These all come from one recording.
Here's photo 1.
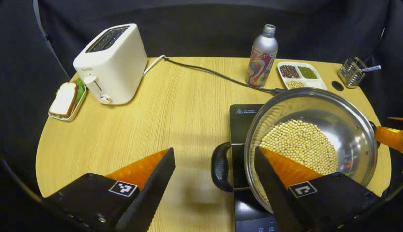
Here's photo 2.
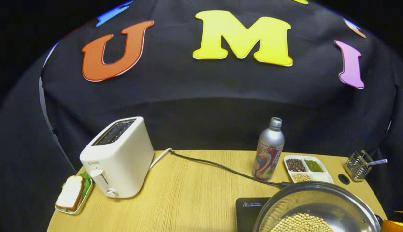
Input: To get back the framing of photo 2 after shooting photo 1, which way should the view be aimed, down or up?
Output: up
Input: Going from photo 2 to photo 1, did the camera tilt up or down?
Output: down
